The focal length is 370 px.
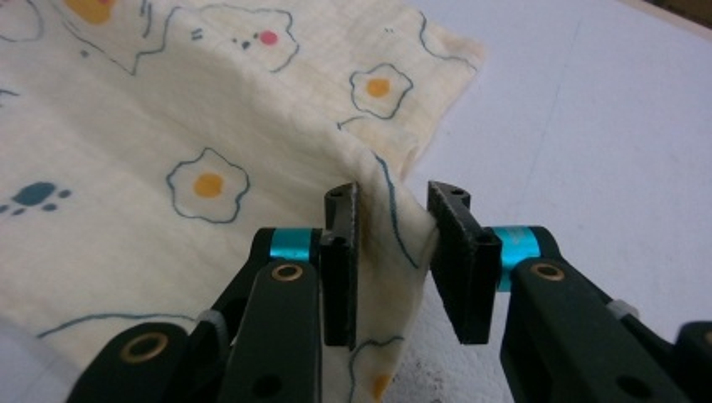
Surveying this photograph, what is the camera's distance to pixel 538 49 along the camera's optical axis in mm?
203

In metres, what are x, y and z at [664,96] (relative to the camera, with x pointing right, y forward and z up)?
(0.169, 0.199, 0.057)

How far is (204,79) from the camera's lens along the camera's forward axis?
0.389 feet

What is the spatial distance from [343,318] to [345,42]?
0.469ft

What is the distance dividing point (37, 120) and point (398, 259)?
11.6 cm

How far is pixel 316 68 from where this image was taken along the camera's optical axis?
0.536ft

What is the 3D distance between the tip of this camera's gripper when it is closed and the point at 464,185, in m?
0.048

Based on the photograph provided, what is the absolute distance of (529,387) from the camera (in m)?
0.064

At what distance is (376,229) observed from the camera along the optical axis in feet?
0.321

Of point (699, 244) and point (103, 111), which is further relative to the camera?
point (699, 244)

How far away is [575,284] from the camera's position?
6.2 cm

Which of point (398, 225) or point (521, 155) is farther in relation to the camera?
point (521, 155)

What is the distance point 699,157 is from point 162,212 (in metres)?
0.235

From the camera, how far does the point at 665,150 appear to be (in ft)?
0.574

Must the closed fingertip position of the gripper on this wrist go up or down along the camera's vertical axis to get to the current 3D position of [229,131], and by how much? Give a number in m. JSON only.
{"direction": "up", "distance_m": 0.029}

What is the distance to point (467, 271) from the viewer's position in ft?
0.238

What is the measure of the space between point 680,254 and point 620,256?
1.11 inches

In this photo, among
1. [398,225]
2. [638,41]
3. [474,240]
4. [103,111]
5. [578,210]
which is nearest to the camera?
[474,240]

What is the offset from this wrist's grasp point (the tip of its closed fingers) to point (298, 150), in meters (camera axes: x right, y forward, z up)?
(-0.026, 0.000, 0.022)

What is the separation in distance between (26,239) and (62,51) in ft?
0.253

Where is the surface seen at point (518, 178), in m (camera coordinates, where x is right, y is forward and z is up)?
(0.067, 0.150, 0.009)

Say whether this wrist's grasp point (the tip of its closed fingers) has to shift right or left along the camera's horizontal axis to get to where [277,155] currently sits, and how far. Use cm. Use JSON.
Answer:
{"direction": "left", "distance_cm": 3.3}

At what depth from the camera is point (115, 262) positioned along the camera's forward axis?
0.090 metres

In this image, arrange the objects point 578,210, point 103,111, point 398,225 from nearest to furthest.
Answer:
1. point 398,225
2. point 103,111
3. point 578,210

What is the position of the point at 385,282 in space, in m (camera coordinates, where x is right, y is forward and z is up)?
(0.008, 0.095, -0.021)

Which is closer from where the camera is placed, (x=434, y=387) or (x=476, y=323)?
(x=476, y=323)

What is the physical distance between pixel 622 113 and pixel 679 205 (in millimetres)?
55
